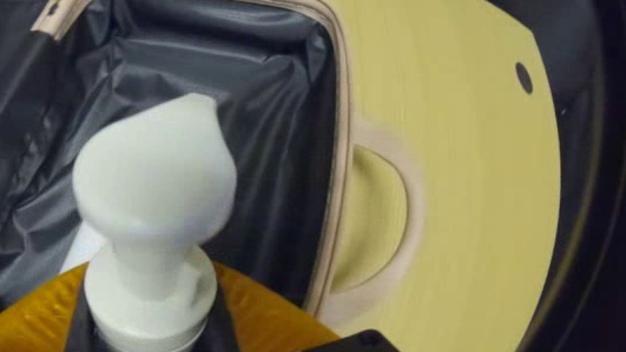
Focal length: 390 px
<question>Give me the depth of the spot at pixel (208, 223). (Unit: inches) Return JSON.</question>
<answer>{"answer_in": 2.9}</answer>
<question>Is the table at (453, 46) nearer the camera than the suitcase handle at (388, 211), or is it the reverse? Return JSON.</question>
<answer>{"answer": "suitcase handle"}</answer>
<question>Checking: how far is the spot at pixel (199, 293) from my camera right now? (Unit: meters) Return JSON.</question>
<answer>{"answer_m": 0.110}</answer>
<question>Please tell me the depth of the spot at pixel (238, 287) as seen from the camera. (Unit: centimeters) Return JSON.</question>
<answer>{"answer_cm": 12.8}</answer>
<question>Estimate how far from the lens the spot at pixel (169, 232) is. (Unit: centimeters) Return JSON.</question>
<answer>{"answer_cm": 6.8}</answer>
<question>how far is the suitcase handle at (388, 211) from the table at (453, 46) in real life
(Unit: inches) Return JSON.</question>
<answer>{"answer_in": 8.9}</answer>
